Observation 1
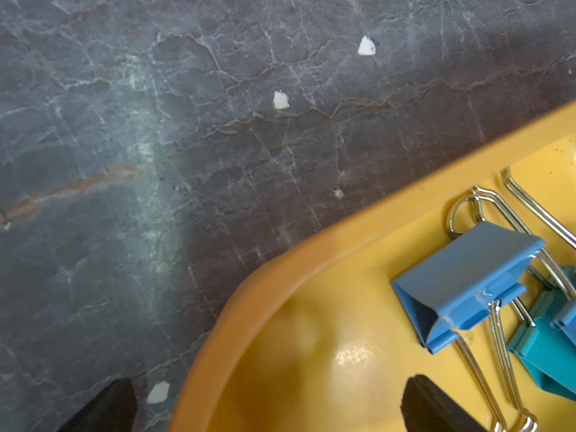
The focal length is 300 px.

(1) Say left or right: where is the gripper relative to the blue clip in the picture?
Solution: left
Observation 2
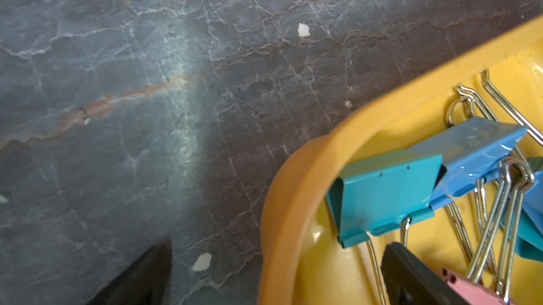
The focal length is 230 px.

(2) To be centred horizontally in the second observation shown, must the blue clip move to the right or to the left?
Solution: left
